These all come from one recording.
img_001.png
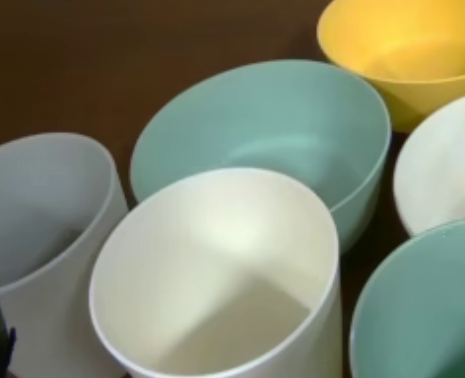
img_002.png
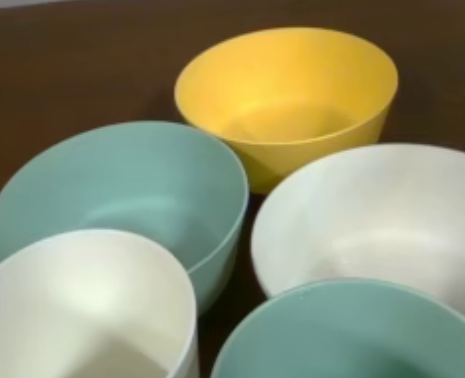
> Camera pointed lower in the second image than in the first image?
no
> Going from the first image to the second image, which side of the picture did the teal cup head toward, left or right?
left
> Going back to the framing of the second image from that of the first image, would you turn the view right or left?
right
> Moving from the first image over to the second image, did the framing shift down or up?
up
